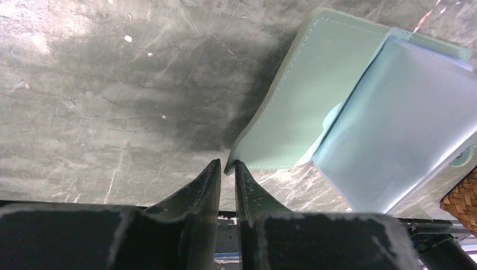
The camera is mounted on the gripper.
Is the separation between the wicker basket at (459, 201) and the tool tip below 24 inches?
Yes
